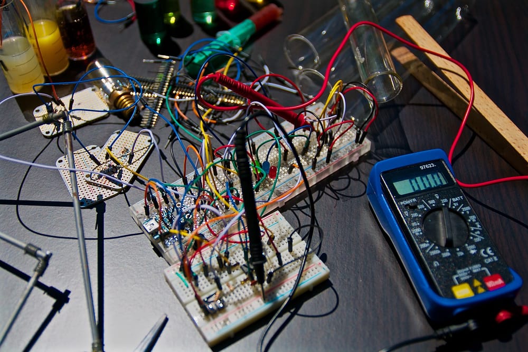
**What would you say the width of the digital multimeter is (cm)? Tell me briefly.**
Approximately 6.2 centimetres.

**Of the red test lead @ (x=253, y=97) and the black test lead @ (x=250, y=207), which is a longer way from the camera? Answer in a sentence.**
I'd go with the red test lead.

